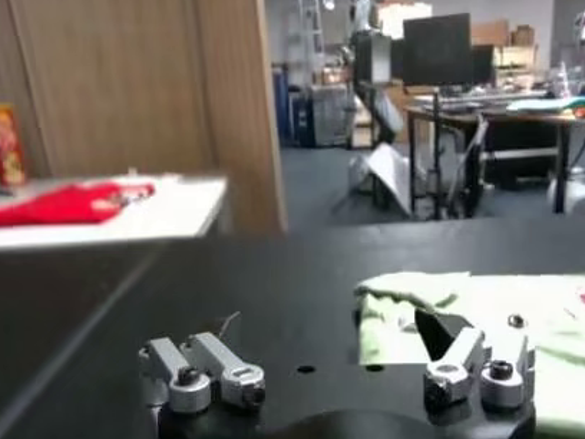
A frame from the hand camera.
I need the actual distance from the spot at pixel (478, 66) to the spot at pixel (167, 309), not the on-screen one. Best guess: 4.0 meters.
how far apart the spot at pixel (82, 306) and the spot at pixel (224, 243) Just about 0.2 meters.
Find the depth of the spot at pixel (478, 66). 3.8 meters or so.
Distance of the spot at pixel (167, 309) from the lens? That's 0.5 meters.
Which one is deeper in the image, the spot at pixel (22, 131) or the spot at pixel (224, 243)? I'd go with the spot at pixel (22, 131).
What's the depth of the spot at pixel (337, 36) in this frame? That's 7.4 meters.
